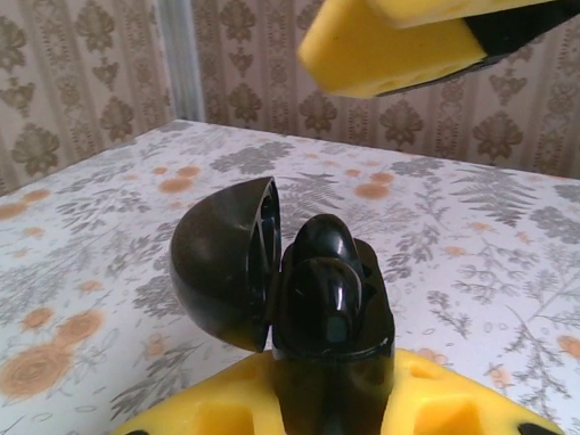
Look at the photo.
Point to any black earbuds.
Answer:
(323,265)
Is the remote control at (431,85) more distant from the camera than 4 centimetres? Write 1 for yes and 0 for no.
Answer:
I can't see the remote control here.
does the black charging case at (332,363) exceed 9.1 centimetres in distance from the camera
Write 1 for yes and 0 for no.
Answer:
0
